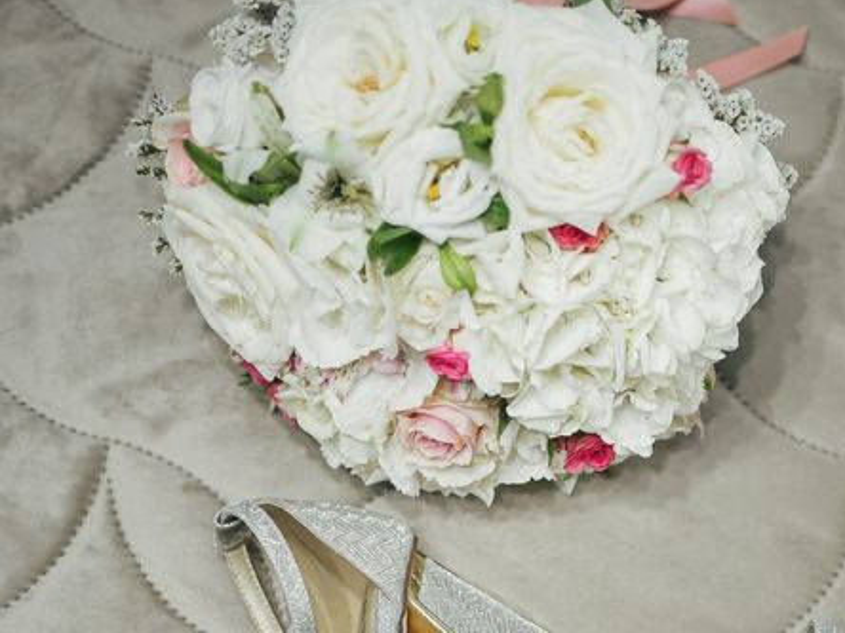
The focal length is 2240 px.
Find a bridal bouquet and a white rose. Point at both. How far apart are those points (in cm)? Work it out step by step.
Bridal bouquet: pixel (461, 210), depth ~ 82.4 cm
White rose: pixel (579, 120), depth ~ 83.9 cm
Gap across the image ~ 5.5 cm
Depth gap = 83.9 - 82.4 = 1.5 cm
Distance = sqrt(gap across the image**2 + depth gap**2) = sqrt(5.5**2 + 1.5**2) = 5.7 cm
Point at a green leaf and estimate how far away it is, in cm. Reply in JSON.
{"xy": [242, 189], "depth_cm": 84.5}
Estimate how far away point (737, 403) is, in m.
1.036
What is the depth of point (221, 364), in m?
1.018
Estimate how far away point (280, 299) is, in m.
0.864
